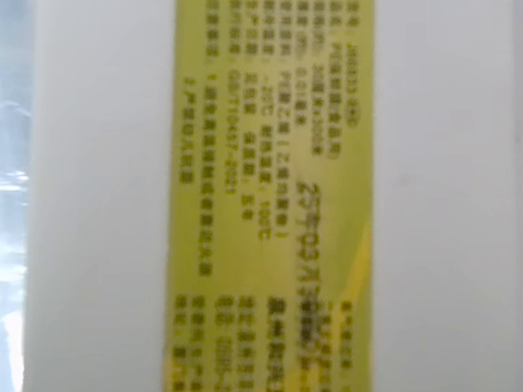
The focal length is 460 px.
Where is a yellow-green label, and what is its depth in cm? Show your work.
Location: (270, 312)
Edge pixels: (173, 147), (371, 149)
Size in the image = sqrt((371 - 173)**2 + (149 - 147)**2) = 198 px
Real size ~ 2.9 cm
Distance from the camera = focal length * real size / size in the image = 460 * 2.9 / 198 = 6.7 cm
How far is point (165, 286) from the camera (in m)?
0.067
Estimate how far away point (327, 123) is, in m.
0.068
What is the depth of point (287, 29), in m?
0.068
